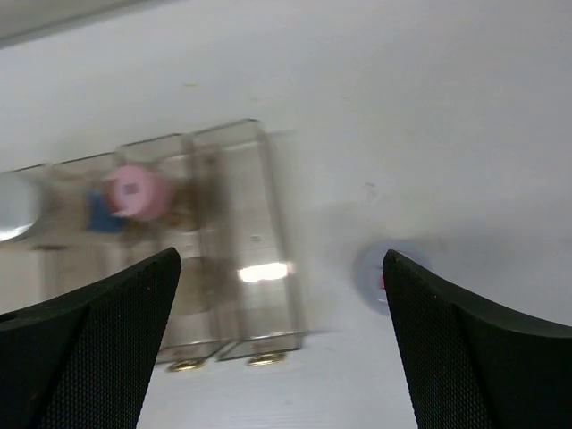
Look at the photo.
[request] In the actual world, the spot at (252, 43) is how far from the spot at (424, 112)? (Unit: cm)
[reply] 22.2 cm
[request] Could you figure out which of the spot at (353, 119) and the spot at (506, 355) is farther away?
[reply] the spot at (353, 119)
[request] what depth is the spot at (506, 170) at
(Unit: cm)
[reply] 36.3 cm
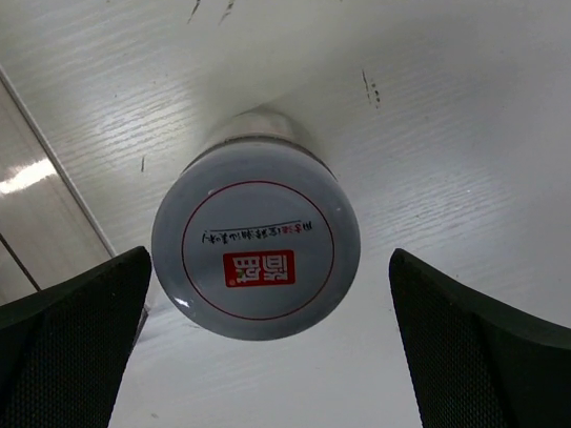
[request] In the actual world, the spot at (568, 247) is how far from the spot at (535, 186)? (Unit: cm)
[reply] 4.4 cm
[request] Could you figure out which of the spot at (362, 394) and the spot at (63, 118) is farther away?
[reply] the spot at (362, 394)
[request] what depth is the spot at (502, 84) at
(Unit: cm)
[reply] 19.6 cm
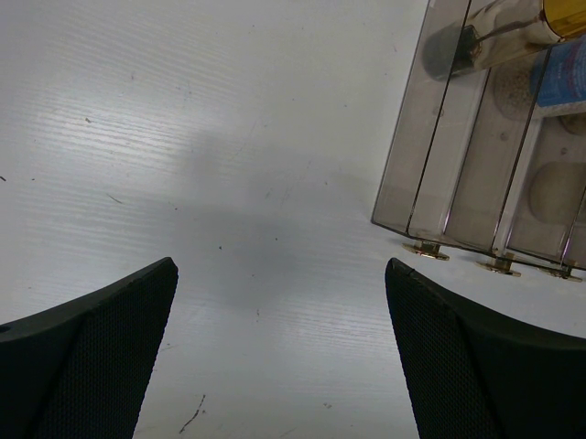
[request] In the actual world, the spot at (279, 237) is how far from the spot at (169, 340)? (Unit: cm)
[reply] 12.4 cm
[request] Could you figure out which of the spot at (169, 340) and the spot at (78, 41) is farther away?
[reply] the spot at (169, 340)
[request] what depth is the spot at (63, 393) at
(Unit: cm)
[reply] 7.8 cm
